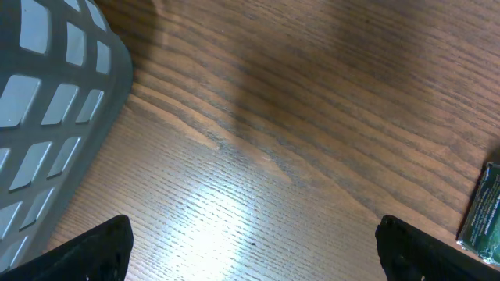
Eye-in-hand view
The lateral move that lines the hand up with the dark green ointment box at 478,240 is 15.5 centimetres to the right.
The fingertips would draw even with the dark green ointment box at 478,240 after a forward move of 5.4 centimetres.
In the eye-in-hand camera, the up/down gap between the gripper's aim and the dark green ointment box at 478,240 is 6.4 centimetres down.
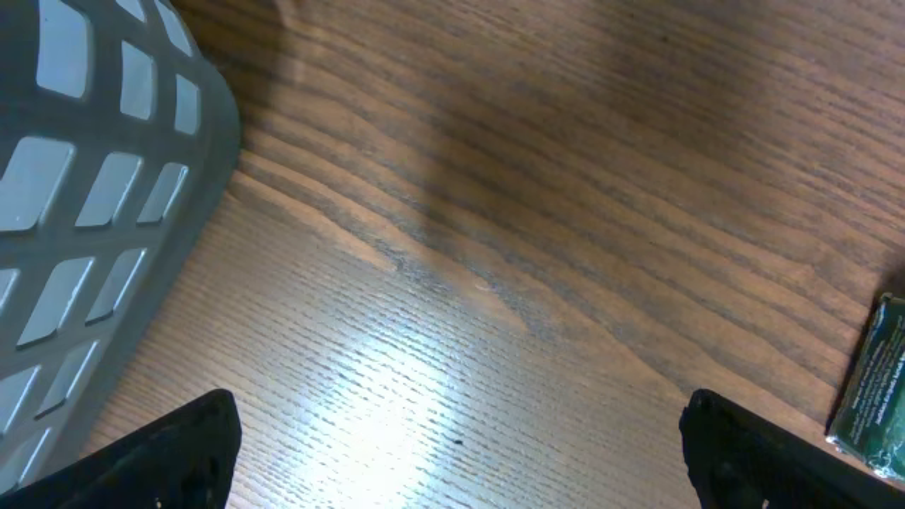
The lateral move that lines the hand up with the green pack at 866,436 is 15.5 centimetres to the right.
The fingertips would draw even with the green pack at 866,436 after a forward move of 5.4 centimetres.
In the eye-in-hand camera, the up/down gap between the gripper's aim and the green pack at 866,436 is 6.4 centimetres down.
